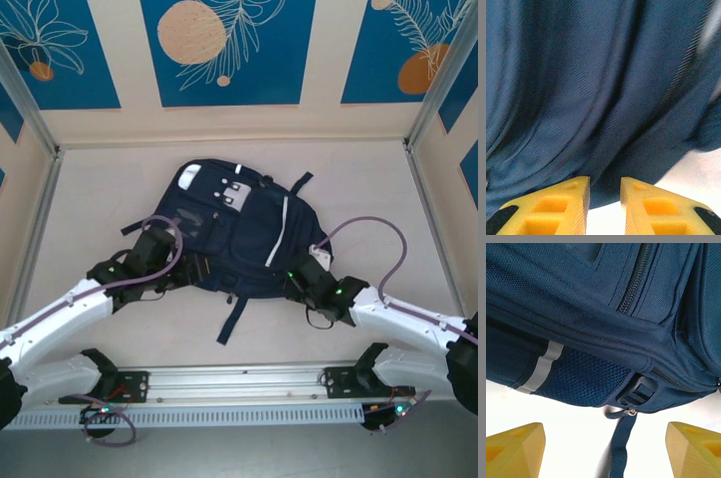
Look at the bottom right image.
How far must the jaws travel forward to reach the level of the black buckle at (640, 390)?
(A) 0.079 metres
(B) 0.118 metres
A
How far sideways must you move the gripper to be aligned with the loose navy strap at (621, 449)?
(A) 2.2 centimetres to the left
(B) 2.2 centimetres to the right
B
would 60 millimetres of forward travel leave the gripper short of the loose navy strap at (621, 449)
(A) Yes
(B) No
A
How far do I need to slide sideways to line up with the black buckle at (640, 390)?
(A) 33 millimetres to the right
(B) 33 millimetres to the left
A
